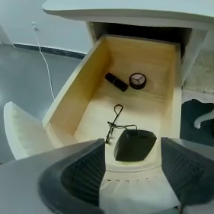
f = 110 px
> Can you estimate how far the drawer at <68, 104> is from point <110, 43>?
roughly 211 millimeters
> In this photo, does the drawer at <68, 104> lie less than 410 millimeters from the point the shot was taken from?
yes
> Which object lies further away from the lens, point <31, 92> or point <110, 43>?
point <31, 92>
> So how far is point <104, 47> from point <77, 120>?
roughly 213 millimeters
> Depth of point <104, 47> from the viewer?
roughly 301 millimeters
